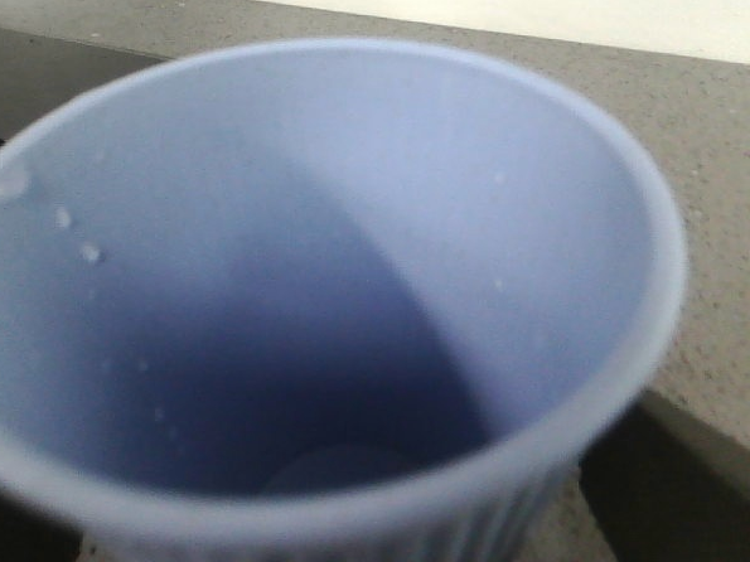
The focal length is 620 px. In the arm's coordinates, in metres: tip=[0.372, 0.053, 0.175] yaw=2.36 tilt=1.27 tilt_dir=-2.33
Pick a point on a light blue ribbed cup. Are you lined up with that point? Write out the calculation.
Light blue ribbed cup: pixel (309, 299)
Going straight down, the gripper lands at: (364, 504)
Error right in the picture ≈ -0.008 m
Error up in the picture ≈ 0.021 m
Picture right, in the arm's axes = (cos(yaw), sin(yaw)) = (cos(2.36), sin(2.36)) = (-0.710, 0.704)
Picture up, in the arm's axes = (-sin(yaw), cos(yaw)) = (-0.704, -0.710)
Move = error right · picture right + error up · picture up = -0.008 · (-0.710, 0.704) + 0.021 · (-0.704, -0.710) = (-0.009, -0.021) m
New position = tip + move = (0.372, 0.053) + (-0.009, -0.021) = (0.363, 0.032) m
Distance to move = √((-0.009)² + (-0.021)²) = 0.023 m
Lined up (within 0.02 m)? 0.023 ≥ 0.02, so no
